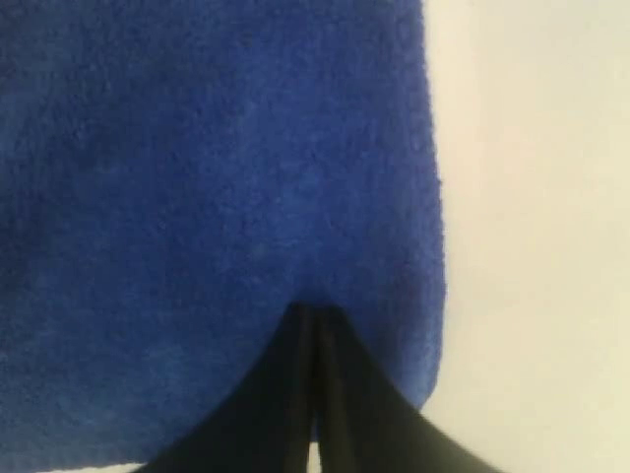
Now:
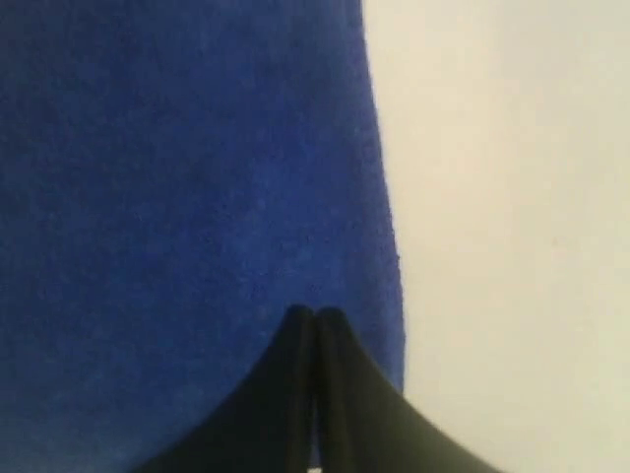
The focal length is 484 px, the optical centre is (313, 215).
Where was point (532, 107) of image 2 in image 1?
out of view
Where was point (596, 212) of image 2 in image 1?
out of view
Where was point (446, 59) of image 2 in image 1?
out of view
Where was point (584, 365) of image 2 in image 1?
out of view
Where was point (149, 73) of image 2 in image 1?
out of view
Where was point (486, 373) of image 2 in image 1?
[556, 325]
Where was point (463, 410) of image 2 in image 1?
[522, 370]
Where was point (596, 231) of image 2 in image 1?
out of view
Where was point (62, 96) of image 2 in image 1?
out of view
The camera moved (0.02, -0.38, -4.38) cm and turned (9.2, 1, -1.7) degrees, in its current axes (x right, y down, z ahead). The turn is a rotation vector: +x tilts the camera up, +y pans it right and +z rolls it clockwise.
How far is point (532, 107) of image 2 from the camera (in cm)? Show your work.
In image 1: out of view, so can't triangulate
Estimated depth ≈ 14.6 cm
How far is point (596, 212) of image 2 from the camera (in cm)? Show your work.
In image 1: out of view, so can't triangulate
Estimated depth ≈ 15.2 cm
